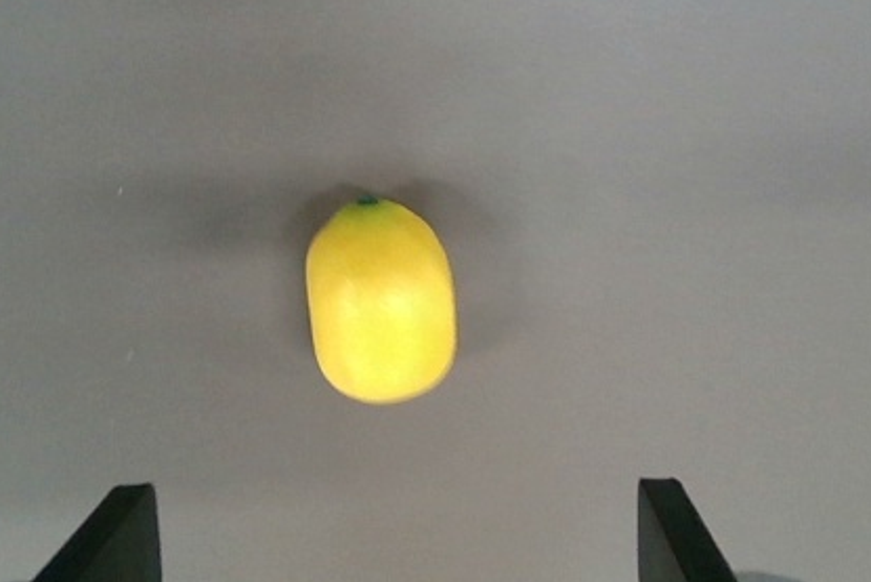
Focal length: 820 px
whats the distance to the yellow lemon at (378,274) from the gripper fingers I'd put it at 155 mm.
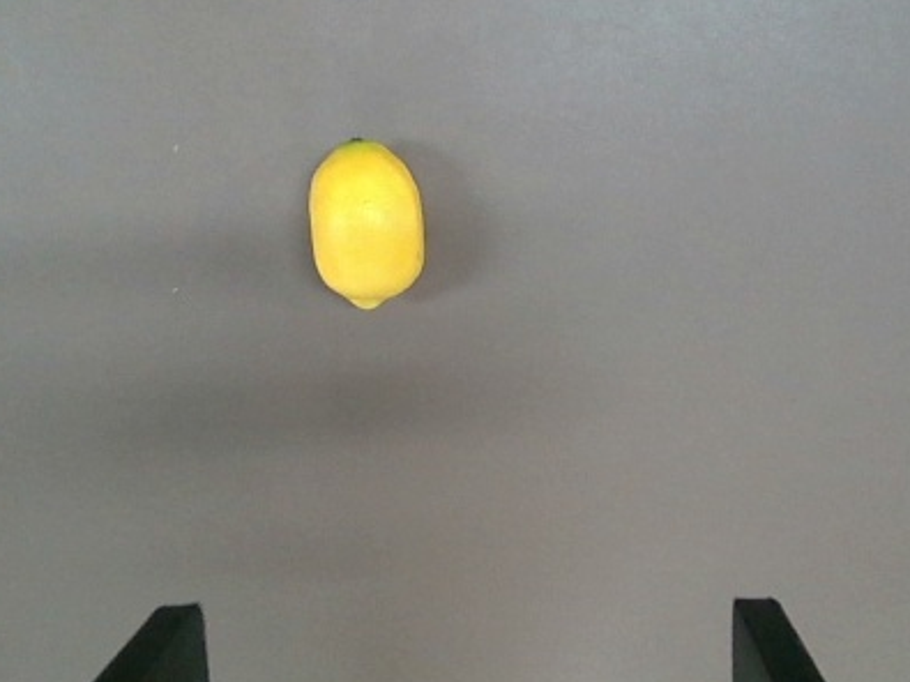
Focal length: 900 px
whats the distance to the lemon at (367,220) from the gripper fingers I'd put it at 322 mm.
